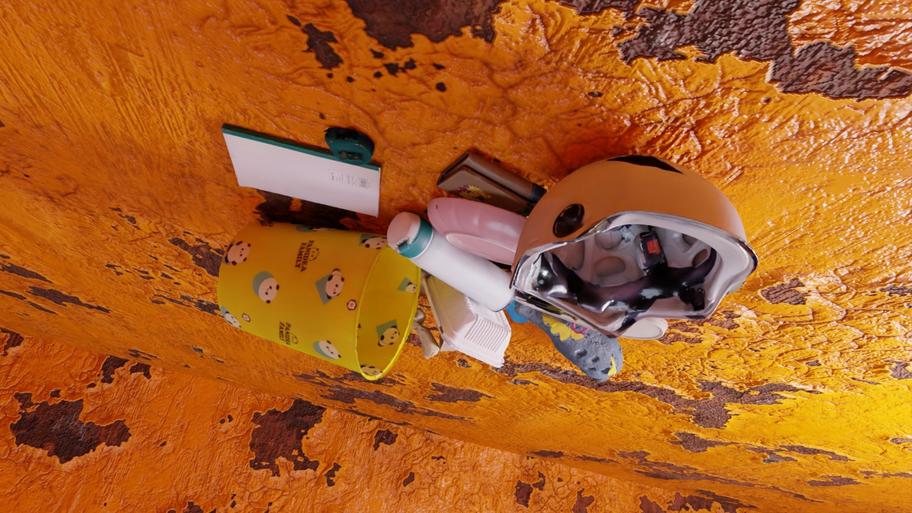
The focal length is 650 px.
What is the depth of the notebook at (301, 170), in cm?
89.9
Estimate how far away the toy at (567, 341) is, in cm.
121.7
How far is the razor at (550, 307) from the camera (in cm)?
102.2
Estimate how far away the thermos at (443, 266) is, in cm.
98.2
